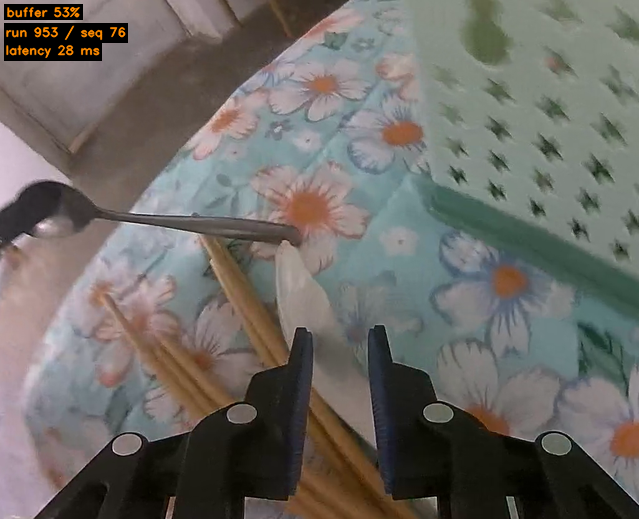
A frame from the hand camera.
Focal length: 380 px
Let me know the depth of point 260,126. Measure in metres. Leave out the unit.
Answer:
0.24
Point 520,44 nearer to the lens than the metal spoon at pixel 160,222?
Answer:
yep
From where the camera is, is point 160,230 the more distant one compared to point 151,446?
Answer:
yep
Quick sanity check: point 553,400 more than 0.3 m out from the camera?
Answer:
nope
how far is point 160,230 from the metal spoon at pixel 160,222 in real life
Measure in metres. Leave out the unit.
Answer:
0.06
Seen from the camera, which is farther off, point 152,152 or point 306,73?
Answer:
point 152,152
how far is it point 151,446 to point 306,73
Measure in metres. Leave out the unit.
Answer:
0.26
